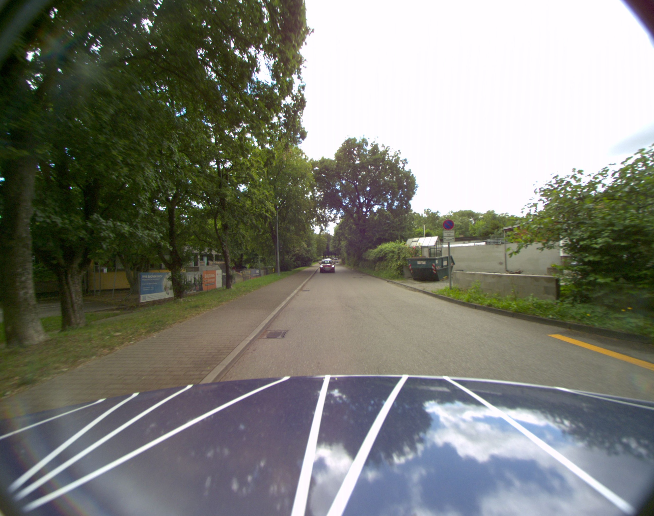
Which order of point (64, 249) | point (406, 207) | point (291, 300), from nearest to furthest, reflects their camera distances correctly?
point (64, 249)
point (291, 300)
point (406, 207)

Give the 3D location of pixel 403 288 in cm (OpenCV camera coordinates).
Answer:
(403, 148, 1228)

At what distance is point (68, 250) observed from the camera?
5028 millimetres

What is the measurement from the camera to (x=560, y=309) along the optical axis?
5622 mm

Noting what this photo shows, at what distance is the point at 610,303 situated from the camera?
4.60 metres

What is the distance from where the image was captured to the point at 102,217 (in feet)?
19.7

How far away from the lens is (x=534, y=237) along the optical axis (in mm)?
5438

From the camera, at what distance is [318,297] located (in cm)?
1027

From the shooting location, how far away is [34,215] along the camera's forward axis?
417 centimetres

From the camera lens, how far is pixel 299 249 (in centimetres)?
4316

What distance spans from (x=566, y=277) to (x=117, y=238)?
11.2m

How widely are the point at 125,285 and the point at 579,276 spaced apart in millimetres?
24397

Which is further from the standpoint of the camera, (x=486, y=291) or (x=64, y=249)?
(x=486, y=291)

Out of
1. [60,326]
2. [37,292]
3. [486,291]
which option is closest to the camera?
[60,326]

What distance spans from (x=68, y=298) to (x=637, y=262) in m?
12.6

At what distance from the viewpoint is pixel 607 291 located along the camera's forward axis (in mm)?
4542

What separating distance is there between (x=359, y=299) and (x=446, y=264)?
27.1ft

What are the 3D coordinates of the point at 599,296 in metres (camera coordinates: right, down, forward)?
(5.68, 0.75, 4.81)

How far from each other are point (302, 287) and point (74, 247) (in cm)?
925

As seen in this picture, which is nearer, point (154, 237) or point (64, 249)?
point (64, 249)

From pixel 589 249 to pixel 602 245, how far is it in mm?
204

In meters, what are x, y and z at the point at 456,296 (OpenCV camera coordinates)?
(4.55, 1.29, 8.13)

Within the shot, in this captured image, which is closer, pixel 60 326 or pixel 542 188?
pixel 60 326
